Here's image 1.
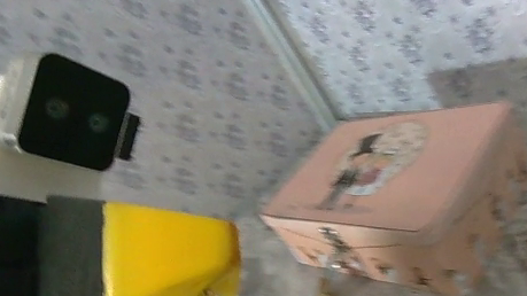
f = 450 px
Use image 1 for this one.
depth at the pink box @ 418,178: 0.400m
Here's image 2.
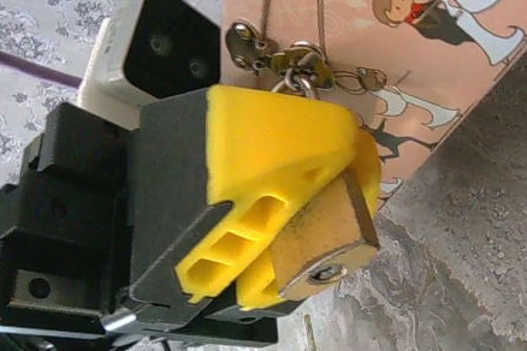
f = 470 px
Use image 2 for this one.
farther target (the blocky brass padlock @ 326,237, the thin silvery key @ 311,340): the thin silvery key
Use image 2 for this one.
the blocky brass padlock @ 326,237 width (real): 0.021m
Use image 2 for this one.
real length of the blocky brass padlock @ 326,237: 0.030m
